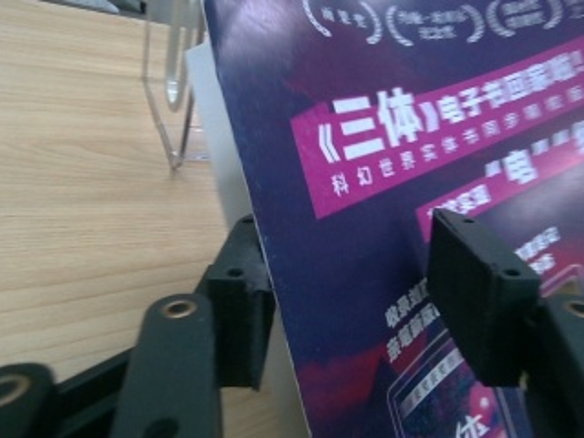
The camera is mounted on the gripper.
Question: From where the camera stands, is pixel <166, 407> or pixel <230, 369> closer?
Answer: pixel <166, 407>

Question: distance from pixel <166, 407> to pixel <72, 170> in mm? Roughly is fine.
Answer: 216

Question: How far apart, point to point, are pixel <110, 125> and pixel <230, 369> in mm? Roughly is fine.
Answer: 241

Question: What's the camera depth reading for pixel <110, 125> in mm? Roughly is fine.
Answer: 273

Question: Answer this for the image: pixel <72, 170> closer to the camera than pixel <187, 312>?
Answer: no

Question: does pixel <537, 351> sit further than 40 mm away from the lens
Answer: yes

